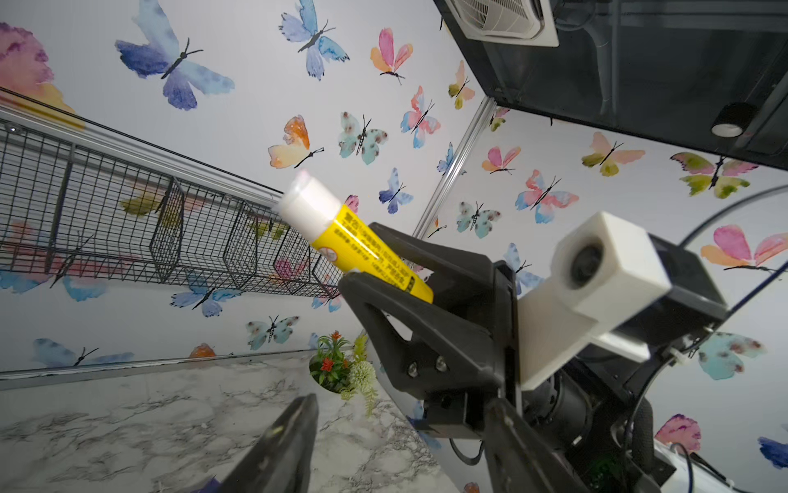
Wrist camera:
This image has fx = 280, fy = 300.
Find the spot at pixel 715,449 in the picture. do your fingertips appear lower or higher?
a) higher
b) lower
a
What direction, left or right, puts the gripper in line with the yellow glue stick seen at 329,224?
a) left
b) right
a
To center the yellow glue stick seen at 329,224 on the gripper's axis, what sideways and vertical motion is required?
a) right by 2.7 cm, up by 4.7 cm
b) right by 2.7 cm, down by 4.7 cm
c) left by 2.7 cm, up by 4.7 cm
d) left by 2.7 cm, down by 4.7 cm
c
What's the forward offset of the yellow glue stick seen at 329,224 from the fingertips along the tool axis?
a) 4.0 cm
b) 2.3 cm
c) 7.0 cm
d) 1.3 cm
a
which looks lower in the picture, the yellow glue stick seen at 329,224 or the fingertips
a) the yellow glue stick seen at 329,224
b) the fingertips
b
